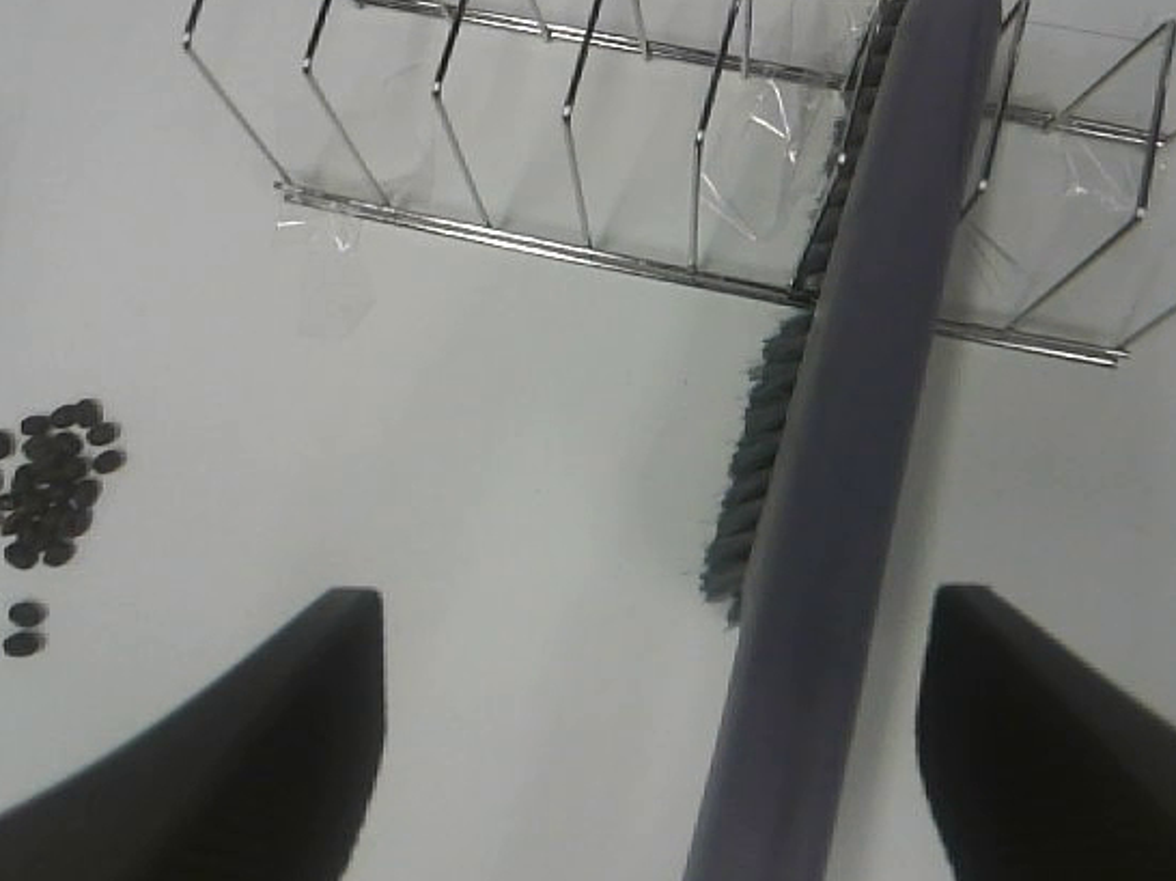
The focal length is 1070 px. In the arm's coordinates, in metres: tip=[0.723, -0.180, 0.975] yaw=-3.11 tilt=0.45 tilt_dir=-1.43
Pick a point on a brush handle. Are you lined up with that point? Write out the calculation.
Brush handle: pixel (849, 444)
Going straight down, the gripper lands at: (673, 536)
Offset right in the picture ≈ 0.043 m
Offset up in the picture ≈ 0.029 m
Picture right, in the arm's axes = (cos(yaw), sin(yaw)) = (cos(-3.11), sin(-3.11)) = (-1.000, -0.032)
Picture up, in the arm's axes = (-sin(yaw), cos(yaw)) = (0.032, -1.000)
Move = offset right * picture right + offset up * picture up = 0.043 * (-1.000, -0.032) + 0.029 * (0.032, -1.000) = (-0.042, -0.030) m
Goal = tip + move = (0.723, -0.180) + (-0.042, -0.030) = (0.681, -0.210) m
Length of the move = sqrt((-0.042)^2 + (-0.030)^2) = 0.052 m
Lined up (within 0.02 m)? 0.052 >= 0.02, so no
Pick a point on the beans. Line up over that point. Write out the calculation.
Beans: pixel (48, 487)
Going straight down, the gripper lands at: (673, 536)
Offset right in the picture ≈ -0.218 m
Offset up in the picture ≈ 0.015 m
Picture right, in the arm's axes = (cos(yaw), sin(yaw)) = (cos(-3.11), sin(-3.11)) = (-1.000, -0.032)
Picture up, in the arm's axes = (-sin(yaw), cos(yaw)) = (0.032, -1.000)
Move = offset right * picture right + offset up * picture up = -0.218 * (-1.000, -0.032) + 0.015 * (0.032, -1.000) = (0.218, -0.008) m
Goal = tip + move = (0.723, -0.180) + (0.218, -0.008) = (0.941, -0.188) m
Length of the move = sqrt(0.218^2 + (-0.008)^2) = 0.218 m
Lined up to begin with (within 0.02 m)? 0.218 >= 0.02, so no
